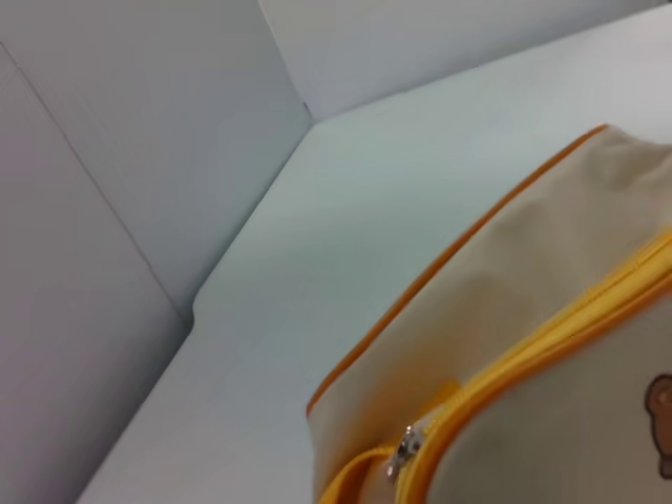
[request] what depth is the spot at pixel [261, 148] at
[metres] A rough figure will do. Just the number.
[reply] 0.77
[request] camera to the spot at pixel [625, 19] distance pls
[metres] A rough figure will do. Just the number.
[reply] 0.71
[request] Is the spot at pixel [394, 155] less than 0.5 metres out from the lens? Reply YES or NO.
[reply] NO.
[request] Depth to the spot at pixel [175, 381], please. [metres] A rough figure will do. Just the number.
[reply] 0.49
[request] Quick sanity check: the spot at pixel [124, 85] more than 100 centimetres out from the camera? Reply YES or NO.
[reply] NO.
